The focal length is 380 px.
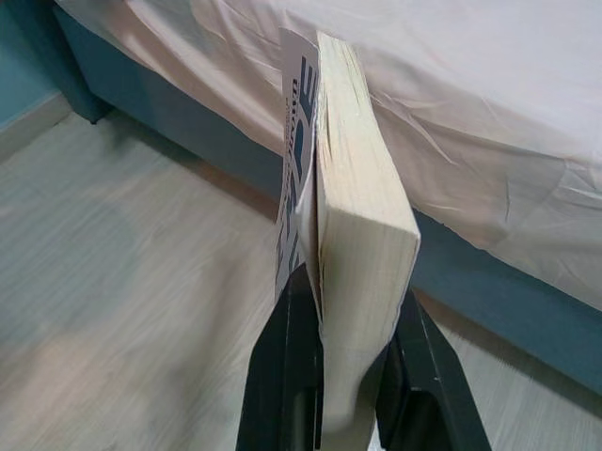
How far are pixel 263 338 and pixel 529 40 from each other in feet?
1.683

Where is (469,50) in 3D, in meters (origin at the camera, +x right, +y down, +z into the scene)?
(0.183, -0.188, 0.415)

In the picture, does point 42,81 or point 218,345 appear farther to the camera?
point 42,81

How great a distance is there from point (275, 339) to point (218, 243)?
736mm

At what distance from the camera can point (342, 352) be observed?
0.239ft

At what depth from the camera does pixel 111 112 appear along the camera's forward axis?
0.935 meters

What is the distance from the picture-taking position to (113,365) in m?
0.654

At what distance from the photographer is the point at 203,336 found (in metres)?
0.687

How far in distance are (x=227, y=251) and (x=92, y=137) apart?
1.486 ft

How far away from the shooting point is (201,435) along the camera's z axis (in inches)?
23.80

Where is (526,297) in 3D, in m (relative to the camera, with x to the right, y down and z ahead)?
(0.296, 0.100, 0.504)

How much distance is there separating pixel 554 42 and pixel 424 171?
0.218 m

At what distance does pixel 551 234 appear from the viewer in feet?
1.306

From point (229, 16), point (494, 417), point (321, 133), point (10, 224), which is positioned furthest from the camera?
point (10, 224)

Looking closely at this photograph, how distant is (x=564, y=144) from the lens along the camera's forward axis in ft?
1.153

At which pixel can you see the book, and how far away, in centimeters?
(350,198), 6.9 centimeters

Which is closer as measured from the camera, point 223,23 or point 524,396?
point 223,23

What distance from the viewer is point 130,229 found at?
792mm
